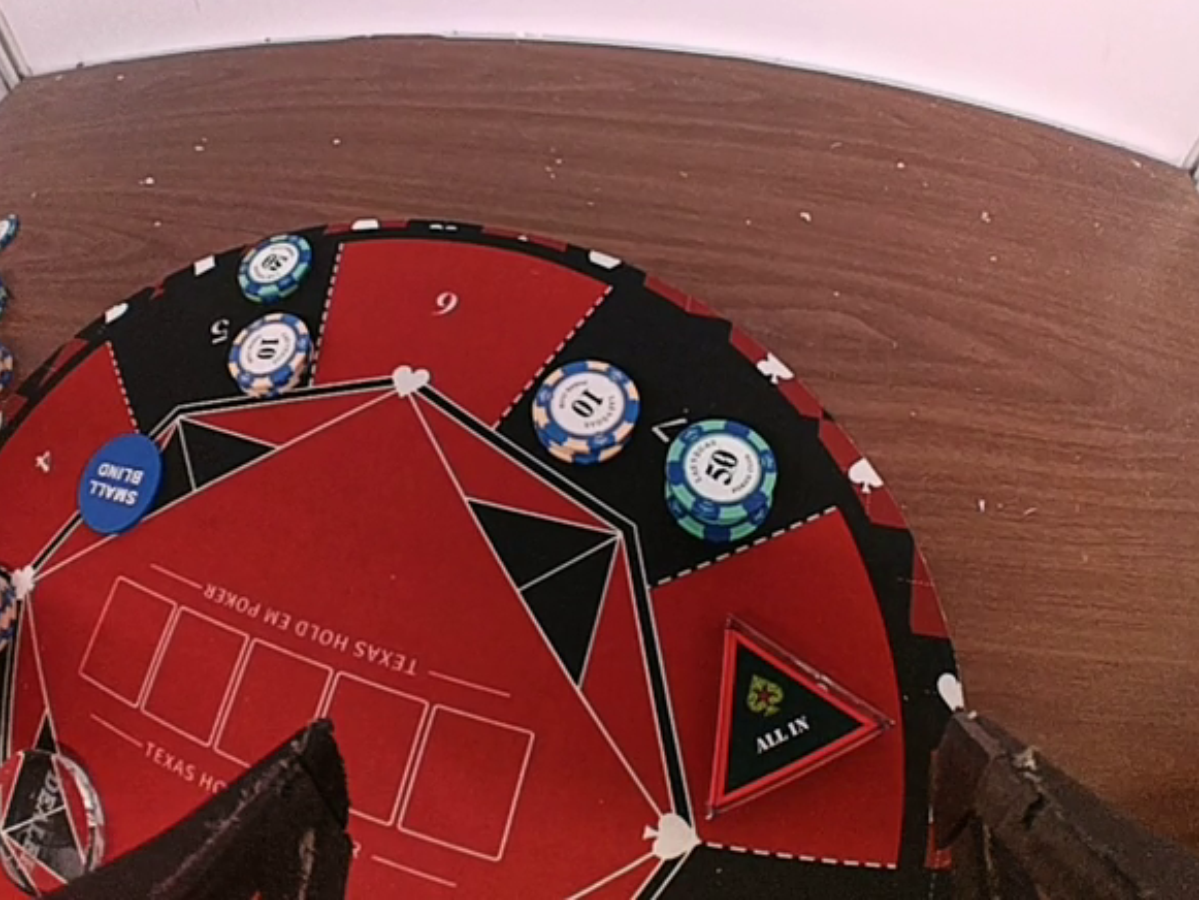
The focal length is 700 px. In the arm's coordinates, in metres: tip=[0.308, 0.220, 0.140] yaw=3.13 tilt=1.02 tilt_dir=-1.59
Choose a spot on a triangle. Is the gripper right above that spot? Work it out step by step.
Triangle: at (787, 719)
Spot straight below the gripper: (643, 801)
Gap right in the image: about 0.047 m
Gap up in the image: about 0.025 m
Image right, in the arm's axes = (cos(yaw), sin(yaw)) = (cos(3.13), sin(3.13)) = (-1.000, 0.012)
Image up, in the arm's axes = (-sin(yaw), cos(yaw)) = (-0.012, -1.000)
Move = gap right * image right + gap up * image up = 0.047 * (-1.000, 0.012) + 0.025 * (-0.012, -1.000) = (-0.047, -0.024) m
Target = tip + move = (0.308, 0.220) + (-0.047, -0.024) = (0.261, 0.196) m
Distance to move = sqrt((-0.047)^2 + (-0.024)^2) = 0.053 m
Lined up (within 0.02 m)? 0.053 >= 0.02, so no
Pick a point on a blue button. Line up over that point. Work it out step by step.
Blue button: at (122, 475)
Spot straight below the gripper: (643, 801)
Gap right in the image: about -0.226 m
Gap up in the image: about 0.108 m
Image right, in the arm's axes = (cos(yaw), sin(yaw)) = (cos(3.13), sin(3.13)) = (-1.000, 0.012)
Image up, in the arm's axes = (-sin(yaw), cos(yaw)) = (-0.012, -1.000)
Move = gap right * image right + gap up * image up = -0.226 * (-1.000, 0.012) + 0.108 * (-0.012, -1.000) = (0.225, -0.111) m
Target = tip + move = (0.308, 0.220) + (0.225, -0.111) = (0.533, 0.109) m
Distance to move = sqrt(0.225^2 + (-0.111)^2) = 0.251 m
Lined up before moving (within 0.02 m)? 0.251 >= 0.02, so no
